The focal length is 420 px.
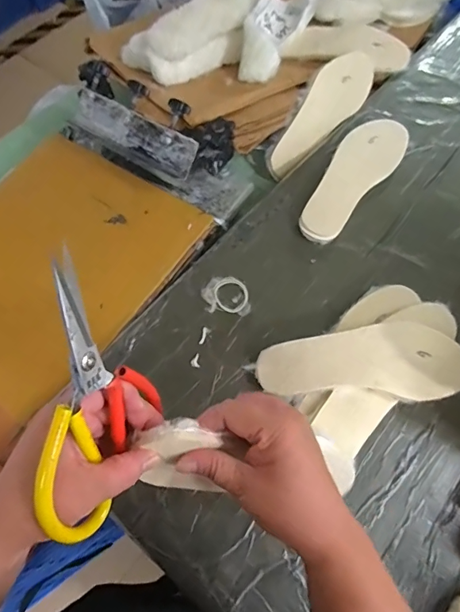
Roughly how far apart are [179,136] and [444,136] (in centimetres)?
45.8

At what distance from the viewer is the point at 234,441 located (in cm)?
30.8

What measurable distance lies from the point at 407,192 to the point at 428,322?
24.0 cm

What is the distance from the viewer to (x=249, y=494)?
281 mm

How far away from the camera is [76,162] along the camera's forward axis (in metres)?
0.700

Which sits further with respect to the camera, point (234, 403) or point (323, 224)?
point (323, 224)

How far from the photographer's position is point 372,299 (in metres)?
0.585

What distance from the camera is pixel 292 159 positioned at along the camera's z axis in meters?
0.727

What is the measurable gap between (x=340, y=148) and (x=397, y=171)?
10.2 cm

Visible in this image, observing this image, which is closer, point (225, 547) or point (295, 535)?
point (295, 535)

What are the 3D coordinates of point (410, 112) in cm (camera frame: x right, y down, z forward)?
(31.9, -34.3, 74.9)

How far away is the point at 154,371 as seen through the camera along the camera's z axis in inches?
22.31

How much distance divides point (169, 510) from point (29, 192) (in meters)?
0.532

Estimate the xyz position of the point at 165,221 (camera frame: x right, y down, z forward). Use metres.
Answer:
(-0.103, -0.136, 0.680)

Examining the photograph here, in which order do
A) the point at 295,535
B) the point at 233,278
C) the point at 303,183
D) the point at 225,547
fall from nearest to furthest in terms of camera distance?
the point at 295,535, the point at 225,547, the point at 233,278, the point at 303,183

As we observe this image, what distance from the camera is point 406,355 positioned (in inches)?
20.68

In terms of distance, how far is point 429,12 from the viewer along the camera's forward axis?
859mm

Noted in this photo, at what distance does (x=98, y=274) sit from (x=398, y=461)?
0.490 meters

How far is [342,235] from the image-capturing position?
649mm

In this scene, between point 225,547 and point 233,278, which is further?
point 233,278

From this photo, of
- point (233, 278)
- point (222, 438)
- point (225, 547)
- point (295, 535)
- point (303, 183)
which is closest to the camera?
point (295, 535)

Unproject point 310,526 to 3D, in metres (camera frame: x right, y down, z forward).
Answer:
(0.051, 0.140, 0.268)

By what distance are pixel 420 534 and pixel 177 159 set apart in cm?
60.1
